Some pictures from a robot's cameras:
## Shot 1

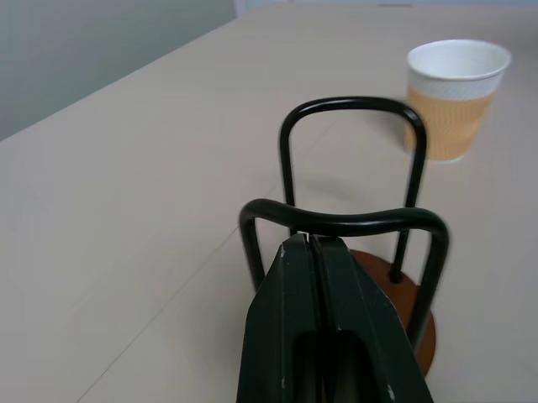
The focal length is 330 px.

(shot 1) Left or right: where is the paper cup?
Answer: right
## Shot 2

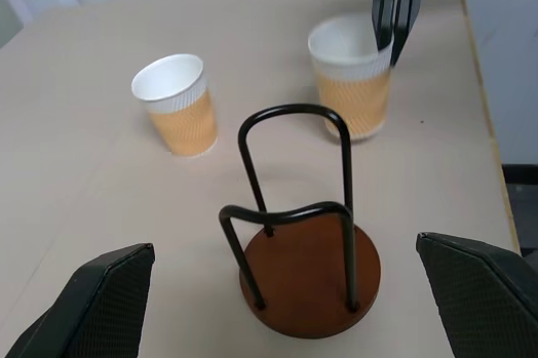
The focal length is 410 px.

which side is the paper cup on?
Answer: left
